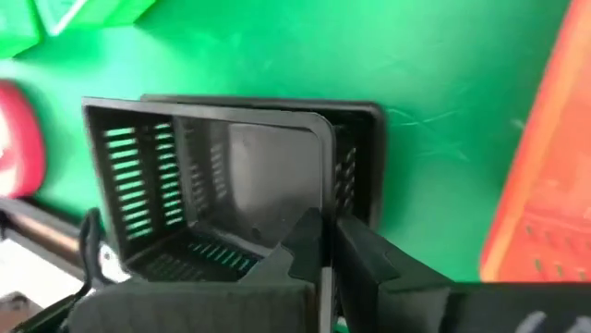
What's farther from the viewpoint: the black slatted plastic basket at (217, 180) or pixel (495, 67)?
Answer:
The black slatted plastic basket at (217, 180)
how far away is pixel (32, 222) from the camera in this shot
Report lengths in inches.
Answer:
15.8 in
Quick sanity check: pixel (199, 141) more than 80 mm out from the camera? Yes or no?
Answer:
Yes
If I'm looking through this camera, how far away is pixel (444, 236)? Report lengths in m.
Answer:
0.190 m
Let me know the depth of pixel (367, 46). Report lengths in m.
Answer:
0.184 m
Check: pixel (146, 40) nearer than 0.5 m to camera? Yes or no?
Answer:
Yes
